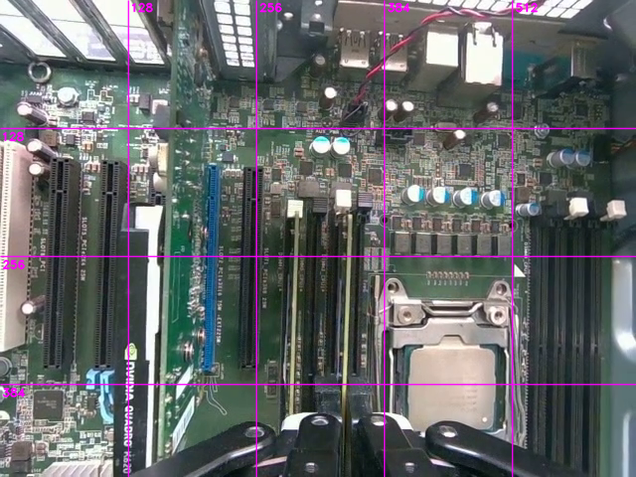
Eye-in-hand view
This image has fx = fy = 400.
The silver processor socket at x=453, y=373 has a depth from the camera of 7 in.
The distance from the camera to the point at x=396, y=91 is 8 in.
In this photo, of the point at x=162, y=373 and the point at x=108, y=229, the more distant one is the point at x=108, y=229.
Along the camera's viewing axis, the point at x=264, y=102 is 7 in out.
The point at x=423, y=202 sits 8 in from the camera.
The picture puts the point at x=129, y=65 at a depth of 7 in.
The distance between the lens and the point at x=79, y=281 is 7 in.
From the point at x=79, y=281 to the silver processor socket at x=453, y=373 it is 7 in.
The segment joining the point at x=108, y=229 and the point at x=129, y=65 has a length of 3 in.
